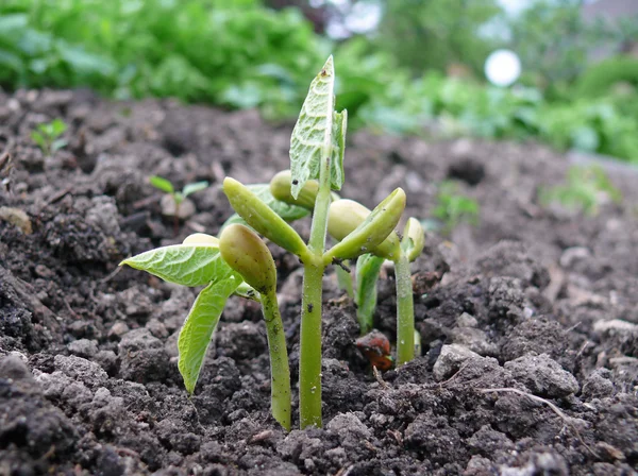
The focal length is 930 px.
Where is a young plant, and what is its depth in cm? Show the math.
Location: (313, 254)
Opposite edges: (306, 426), (329, 60)
Apparent size = √((329 - 306)² + (426 - 60)²) = 367 px
True size ≈ 6.8 cm
Distance = focal length × true size / apparent size = 930 × 6.8 / 367 = 17.2 cm
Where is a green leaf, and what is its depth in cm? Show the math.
Location: (318, 134)
Opposite edges: (296, 198), (330, 56)
Apparent size = √((330 - 296)² + (198 - 56)²) = 146 px
True size ≈ 2.8 cm
Distance = focal length × true size / apparent size = 930 × 2.8 / 146 = 17.8 cm
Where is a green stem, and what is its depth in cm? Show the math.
Location: (315, 299)
Opposite edges: (305, 426), (331, 104)
Apparent size = √((331 - 305)² + (426 - 104)²) = 323 px
True size ≈ 6.0 cm
Distance = focal length × true size / apparent size = 930 × 6.0 / 323 = 17.3 cm
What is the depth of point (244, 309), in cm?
22.8
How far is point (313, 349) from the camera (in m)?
0.172
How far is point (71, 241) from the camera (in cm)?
22.3
